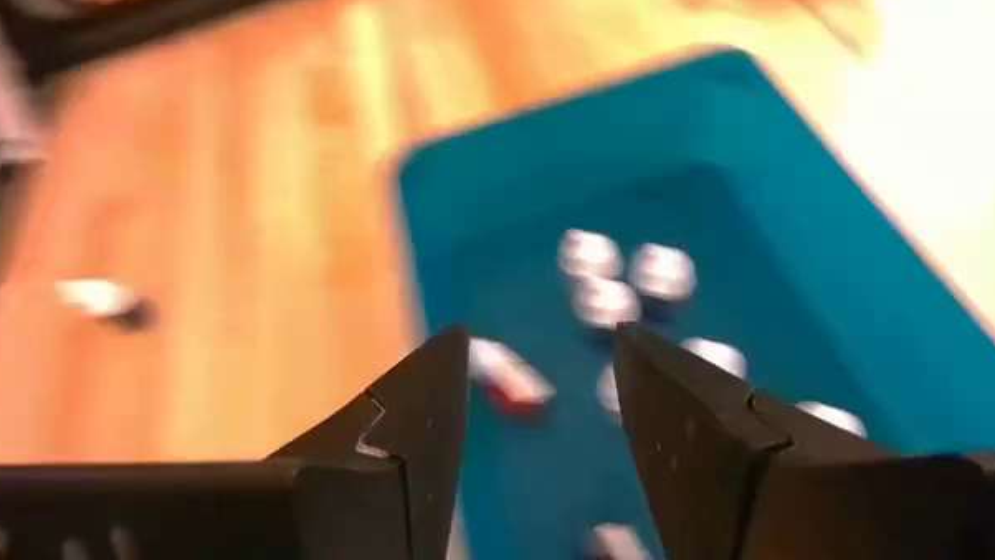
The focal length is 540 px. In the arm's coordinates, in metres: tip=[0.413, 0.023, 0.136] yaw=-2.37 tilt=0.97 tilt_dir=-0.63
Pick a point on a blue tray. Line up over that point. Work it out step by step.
Blue tray: at (678, 161)
Going straight down, the gripper lands at: (606, 490)
Offset right in the picture ≈ 0.060 m
Offset up in the picture ≈ 0.173 m
Picture right, in the arm's axes = (cos(yaw), sin(yaw)) = (cos(-2.37), sin(-2.37)) = (-0.717, -0.697)
Picture up, in the arm's axes = (-sin(yaw), cos(yaw)) = (0.697, -0.717)
Move = offset right × picture right + offset up × picture up = 0.060 × (-0.717, -0.697) + 0.173 × (0.697, -0.717) = (0.078, -0.166) m
New position = tip + move = (0.413, 0.023) + (0.078, -0.166) = (0.491, -0.143) m
Length of the move = √(0.078² + (-0.166)²) = 0.183 m
Lined up before the move (within 0.02 m)? 0.183 ≥ 0.02, so no
